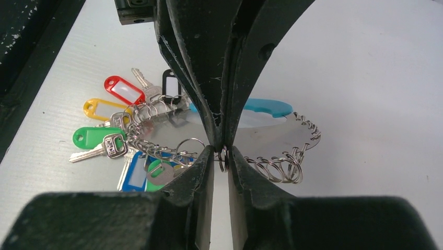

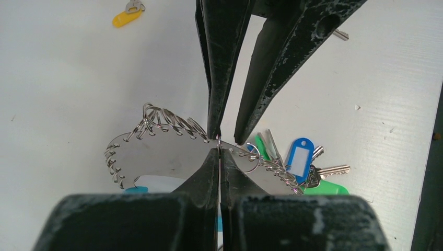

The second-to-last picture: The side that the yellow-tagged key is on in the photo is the left.
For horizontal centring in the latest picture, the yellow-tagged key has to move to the right.
